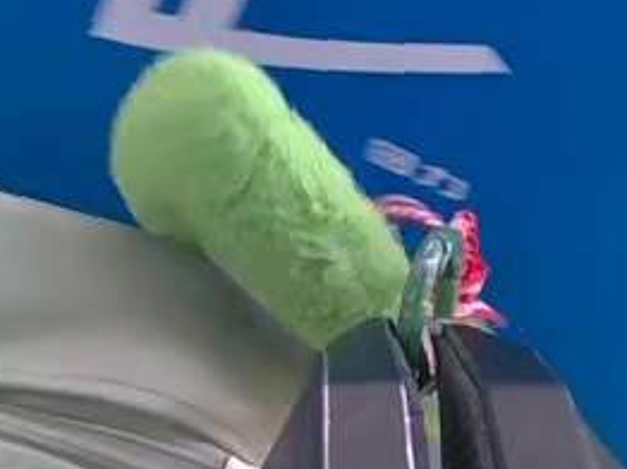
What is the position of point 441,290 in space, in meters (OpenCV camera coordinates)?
(0.014, 0.006, 0.101)

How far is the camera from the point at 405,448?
0.070 meters

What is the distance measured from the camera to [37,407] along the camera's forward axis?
0.117 meters

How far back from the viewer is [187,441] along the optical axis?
112mm

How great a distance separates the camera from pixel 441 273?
0.102m

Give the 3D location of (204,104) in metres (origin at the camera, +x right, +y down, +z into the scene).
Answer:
(-0.013, -0.015, 0.111)

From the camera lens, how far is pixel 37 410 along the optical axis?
11.8cm

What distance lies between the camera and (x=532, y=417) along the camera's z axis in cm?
7.3

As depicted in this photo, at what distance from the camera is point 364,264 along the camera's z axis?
107 millimetres

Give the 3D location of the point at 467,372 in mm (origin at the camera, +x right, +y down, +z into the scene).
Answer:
(13, 12, 80)

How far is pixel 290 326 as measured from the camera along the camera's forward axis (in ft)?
0.358

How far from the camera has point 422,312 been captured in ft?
0.313

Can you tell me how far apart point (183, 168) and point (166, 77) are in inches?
0.45
